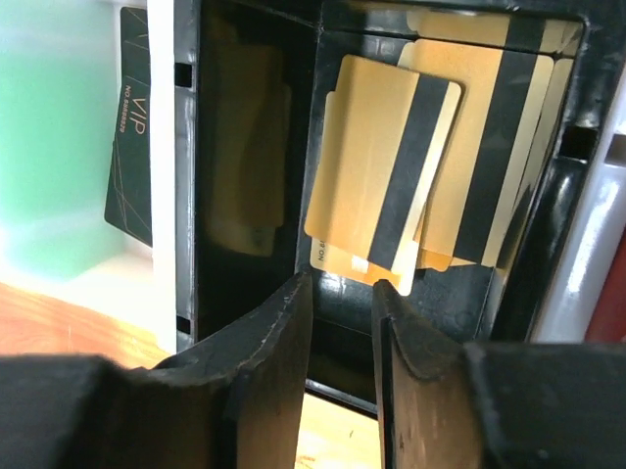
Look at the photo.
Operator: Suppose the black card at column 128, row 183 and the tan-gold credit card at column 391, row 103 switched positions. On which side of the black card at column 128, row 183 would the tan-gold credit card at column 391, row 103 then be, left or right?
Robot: left
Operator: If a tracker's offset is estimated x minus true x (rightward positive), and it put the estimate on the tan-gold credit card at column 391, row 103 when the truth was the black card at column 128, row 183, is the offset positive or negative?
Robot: positive
